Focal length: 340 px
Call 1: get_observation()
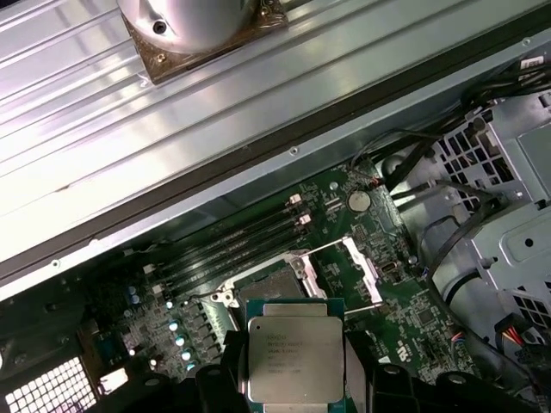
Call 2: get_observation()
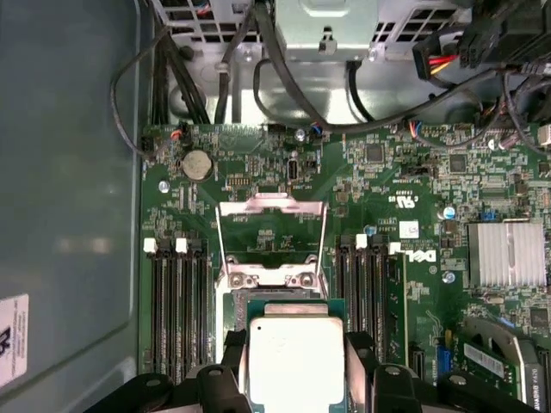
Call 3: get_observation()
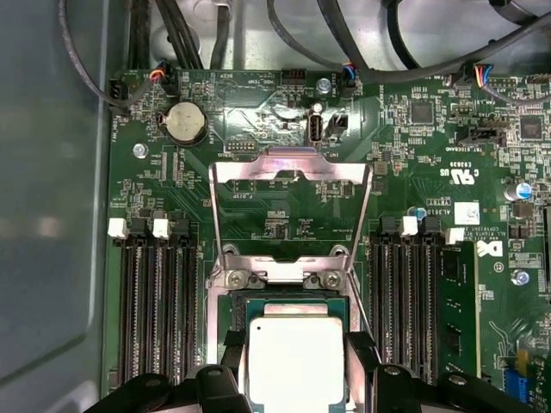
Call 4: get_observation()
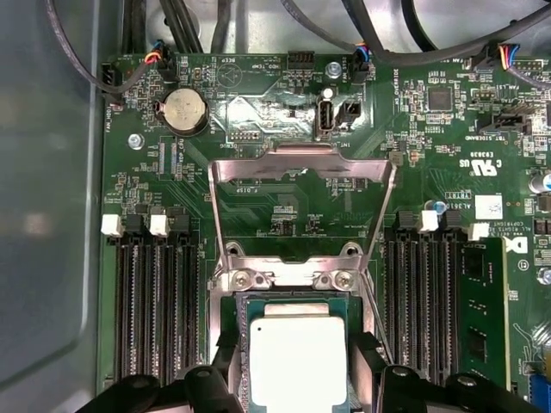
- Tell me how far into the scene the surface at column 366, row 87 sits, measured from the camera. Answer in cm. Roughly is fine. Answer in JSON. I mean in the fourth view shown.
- {"estimate_cm": 17}
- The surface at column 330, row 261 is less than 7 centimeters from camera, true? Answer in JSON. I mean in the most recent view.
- {"estimate": false}
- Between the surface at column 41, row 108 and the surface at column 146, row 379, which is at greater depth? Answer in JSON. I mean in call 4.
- {"estimate": "surface at column 41, row 108"}
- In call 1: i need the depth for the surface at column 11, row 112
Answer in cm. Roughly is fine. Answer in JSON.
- {"estimate_cm": 36}
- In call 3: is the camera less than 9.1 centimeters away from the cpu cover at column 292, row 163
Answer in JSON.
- {"estimate": false}
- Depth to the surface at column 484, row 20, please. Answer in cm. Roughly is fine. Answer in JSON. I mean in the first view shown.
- {"estimate_cm": 35}
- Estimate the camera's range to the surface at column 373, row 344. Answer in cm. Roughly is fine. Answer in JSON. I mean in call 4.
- {"estimate_cm": 13}
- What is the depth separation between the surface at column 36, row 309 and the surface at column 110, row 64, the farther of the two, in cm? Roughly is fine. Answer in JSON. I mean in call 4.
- {"estimate_cm": 3}
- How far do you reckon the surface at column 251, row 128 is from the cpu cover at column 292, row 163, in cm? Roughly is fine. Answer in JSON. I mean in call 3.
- {"estimate_cm": 6}
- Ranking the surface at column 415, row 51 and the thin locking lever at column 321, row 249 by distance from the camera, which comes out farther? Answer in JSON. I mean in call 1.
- {"estimate": "surface at column 415, row 51"}
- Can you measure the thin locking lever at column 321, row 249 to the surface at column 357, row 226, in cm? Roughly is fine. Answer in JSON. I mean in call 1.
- {"estimate_cm": 5}
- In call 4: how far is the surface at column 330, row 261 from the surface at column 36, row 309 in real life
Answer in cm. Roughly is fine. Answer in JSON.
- {"estimate_cm": 12}
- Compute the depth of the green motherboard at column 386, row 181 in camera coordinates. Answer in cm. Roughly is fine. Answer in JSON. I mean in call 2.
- {"estimate_cm": 24}
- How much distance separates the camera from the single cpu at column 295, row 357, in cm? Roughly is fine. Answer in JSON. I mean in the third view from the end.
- {"estimate_cm": 15}
